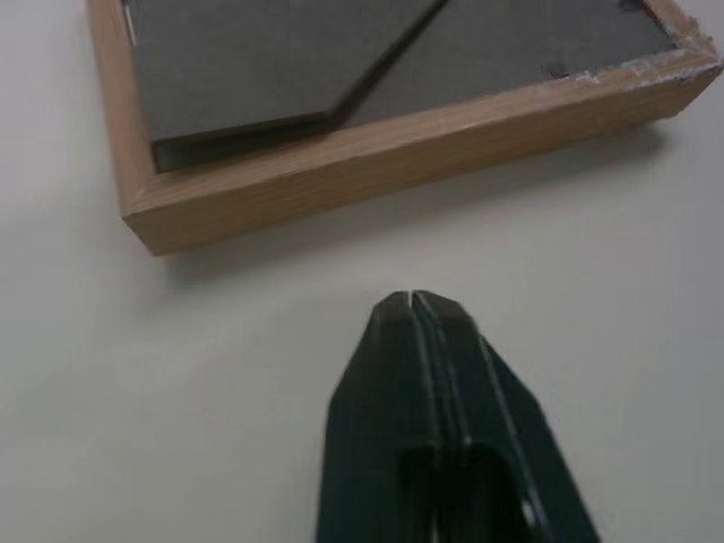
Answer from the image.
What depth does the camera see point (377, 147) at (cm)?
11.2
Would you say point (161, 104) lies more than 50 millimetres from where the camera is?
yes
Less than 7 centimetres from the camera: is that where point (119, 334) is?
no
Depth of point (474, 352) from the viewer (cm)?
6.8
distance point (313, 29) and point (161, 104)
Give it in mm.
49
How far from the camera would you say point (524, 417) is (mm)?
61
